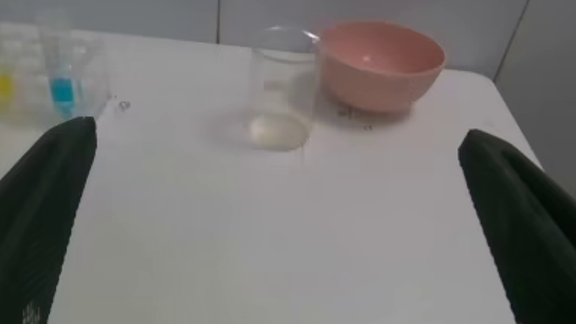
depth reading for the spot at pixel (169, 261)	39.1 centimeters.
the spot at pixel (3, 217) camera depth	8.2 centimeters.
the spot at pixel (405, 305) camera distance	38.8 centimeters.
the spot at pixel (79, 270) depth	37.2 centimeters.
